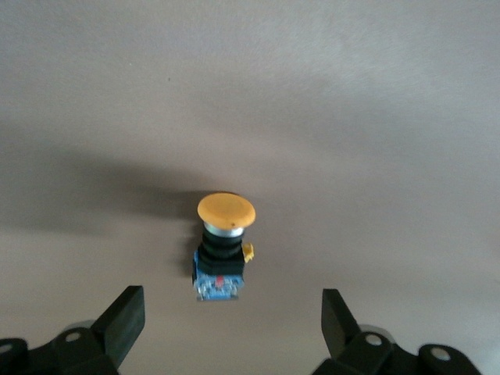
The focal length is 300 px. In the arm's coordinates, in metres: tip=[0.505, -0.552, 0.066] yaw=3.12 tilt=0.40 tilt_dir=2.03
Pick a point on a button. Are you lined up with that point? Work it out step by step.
Button: pixel (221, 248)
Spot straight below the gripper: (223, 256)
Offset right in the picture ≈ -0.001 m
Offset up in the picture ≈ 0.007 m
Picture right, in the arm's axes = (cos(yaw), sin(yaw)) = (cos(3.12), sin(3.12)) = (-1.000, 0.022)
Picture up, in the arm's axes = (-sin(yaw), cos(yaw)) = (-0.022, -1.000)
Move = offset right × picture right + offset up × picture up = -0.001 × (-1.000, 0.022) + 0.007 × (-0.022, -1.000) = (0.001, -0.007) m
Target = tip + move = (0.505, -0.552) + (0.001, -0.007) = (0.506, -0.559) m
Distance to move = √(0.001² + (-0.007)²) = 0.007 m
Lined up (within 0.02 m)? 0.007 < 0.02, so yes
